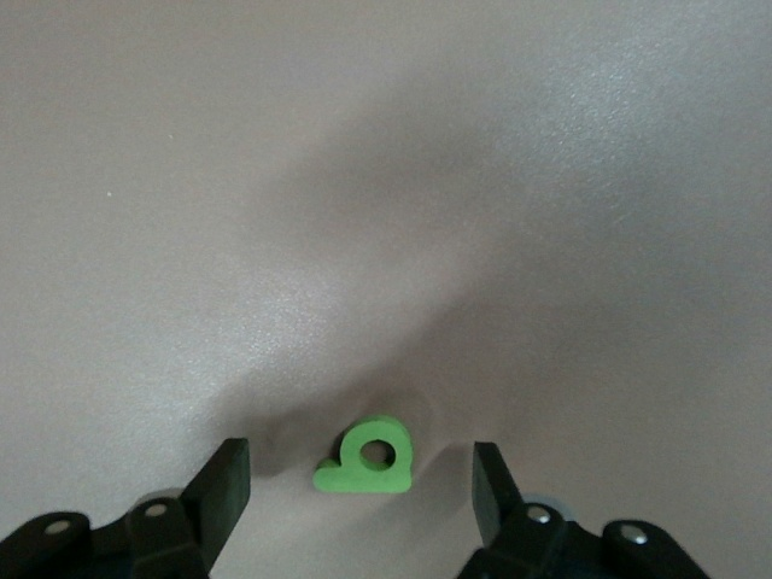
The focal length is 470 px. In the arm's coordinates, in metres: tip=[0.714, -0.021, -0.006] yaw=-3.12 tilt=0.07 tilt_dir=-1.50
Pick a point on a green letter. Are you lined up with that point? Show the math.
Green letter: at (366, 456)
Where the gripper would land: (360, 471)
Offset right in the image ≈ 0.002 m
Offset up in the image ≈ 0.007 m
Image right, in the arm's axes = (cos(yaw), sin(yaw)) = (cos(-3.12), sin(-3.12)) = (-1.000, -0.022)
Image up, in the arm's axes = (-sin(yaw), cos(yaw)) = (0.022, -1.000)
Move = offset right × image right + offset up × image up = 0.002 × (-1.000, -0.022) + 0.007 × (0.022, -1.000) = (-0.002, -0.007) m
Goal = tip + move = (0.714, -0.021) + (-0.002, -0.007) = (0.712, -0.028) m
Length of the move = √((-0.002)² + (-0.007)²) = 0.007 m
Lined up (within 0.02 m)? 0.007 < 0.02, so yes
